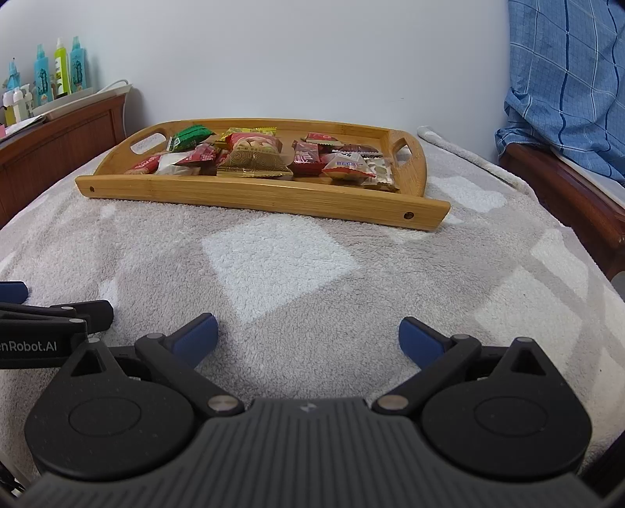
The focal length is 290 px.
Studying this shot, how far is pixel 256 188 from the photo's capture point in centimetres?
22.3

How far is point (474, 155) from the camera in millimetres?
433

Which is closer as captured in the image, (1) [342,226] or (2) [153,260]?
(2) [153,260]

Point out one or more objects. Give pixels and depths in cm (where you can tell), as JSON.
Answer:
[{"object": "wooden tray", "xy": [250, 197], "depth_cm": 23.0}, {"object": "blue checked cloth", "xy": [566, 78]}, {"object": "red-and-gold bag", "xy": [253, 154], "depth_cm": 24.4}]

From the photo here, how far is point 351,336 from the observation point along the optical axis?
15.2 centimetres

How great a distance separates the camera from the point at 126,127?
675 millimetres

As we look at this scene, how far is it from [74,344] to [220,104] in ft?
2.230

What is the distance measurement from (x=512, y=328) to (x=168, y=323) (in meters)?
0.215

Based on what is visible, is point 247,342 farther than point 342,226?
No

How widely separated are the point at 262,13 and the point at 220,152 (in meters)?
0.473

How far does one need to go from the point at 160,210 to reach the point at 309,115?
0.498 metres

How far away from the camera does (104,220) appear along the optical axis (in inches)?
8.98

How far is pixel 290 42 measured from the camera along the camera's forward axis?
531 millimetres

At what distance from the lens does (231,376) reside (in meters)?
0.132

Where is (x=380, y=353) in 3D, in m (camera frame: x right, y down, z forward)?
(0.037, 0.055, 0.144)

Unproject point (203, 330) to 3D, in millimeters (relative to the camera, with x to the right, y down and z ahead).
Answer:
(-45, 35, 116)

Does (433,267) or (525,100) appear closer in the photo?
(433,267)

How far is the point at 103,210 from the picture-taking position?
0.242m
